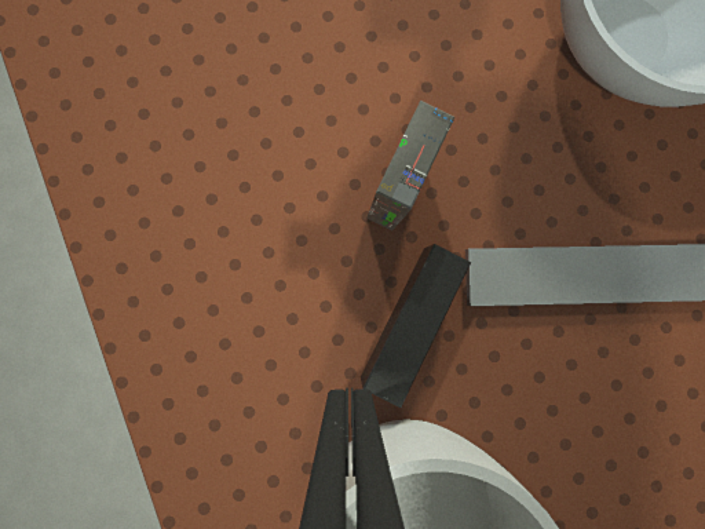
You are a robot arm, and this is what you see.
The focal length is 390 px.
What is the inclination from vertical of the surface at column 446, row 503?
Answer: 90°.
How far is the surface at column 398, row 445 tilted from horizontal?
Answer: 87°.
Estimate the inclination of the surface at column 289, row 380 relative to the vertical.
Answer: 90°.
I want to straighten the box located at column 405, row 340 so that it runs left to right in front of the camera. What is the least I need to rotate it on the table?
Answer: 63°.
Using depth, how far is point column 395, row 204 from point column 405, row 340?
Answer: 68 mm.
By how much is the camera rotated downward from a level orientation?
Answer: 86°.
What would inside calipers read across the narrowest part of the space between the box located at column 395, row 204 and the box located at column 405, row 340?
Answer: 20 mm.
